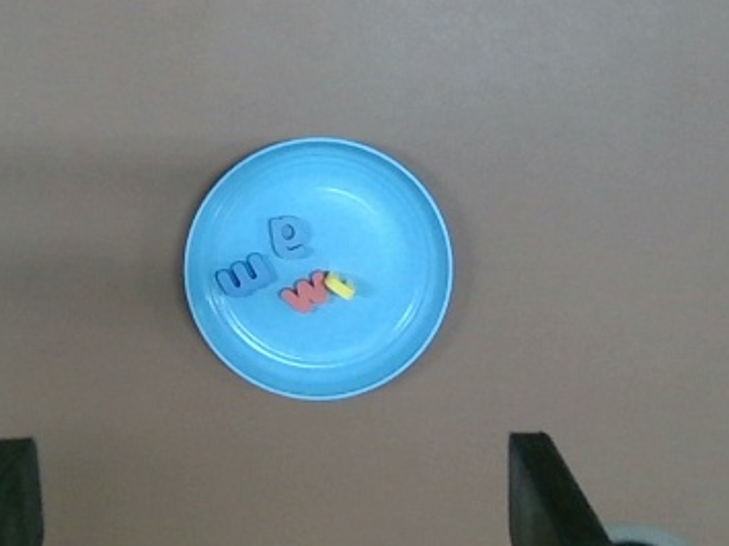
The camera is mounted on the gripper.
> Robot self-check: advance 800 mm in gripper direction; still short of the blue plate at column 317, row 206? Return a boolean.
False
